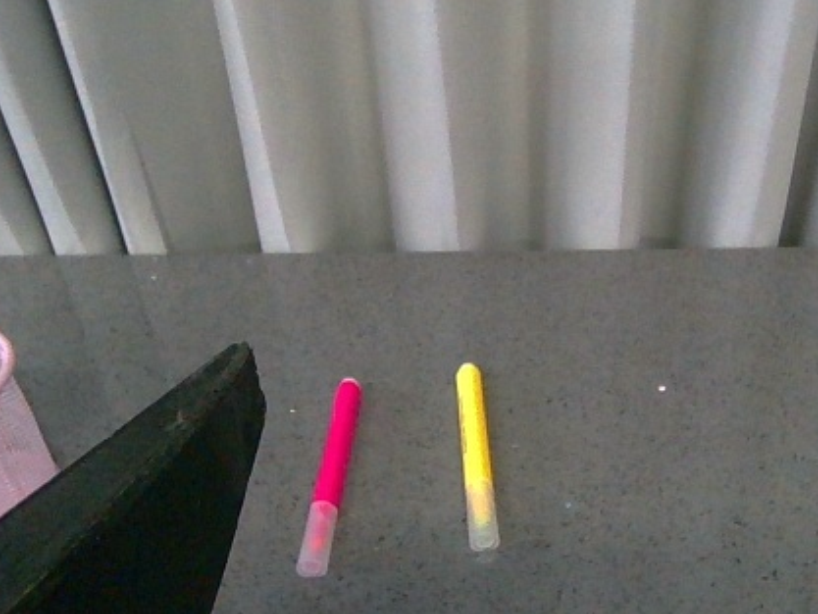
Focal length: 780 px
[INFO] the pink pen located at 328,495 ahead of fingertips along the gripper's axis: 212 mm
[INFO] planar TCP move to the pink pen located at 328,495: 106 mm left / 287 mm down
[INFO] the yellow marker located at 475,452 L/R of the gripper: Left
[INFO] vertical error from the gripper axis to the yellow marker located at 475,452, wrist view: 287 mm down
